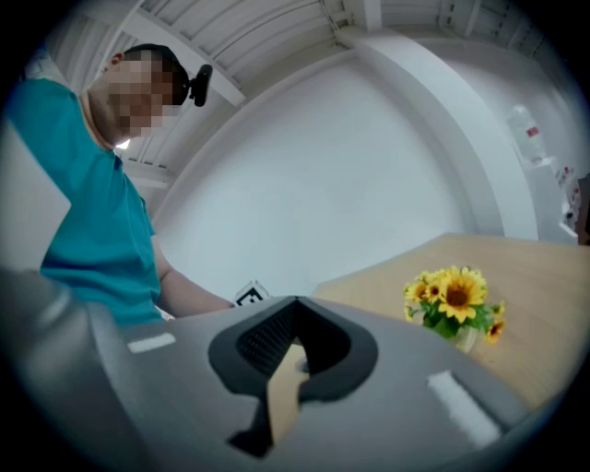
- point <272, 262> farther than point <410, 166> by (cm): 42.0
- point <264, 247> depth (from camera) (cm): 116.9
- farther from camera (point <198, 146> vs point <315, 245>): point <198, 146>
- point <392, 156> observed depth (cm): 76.9
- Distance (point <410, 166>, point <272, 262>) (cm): 126.4
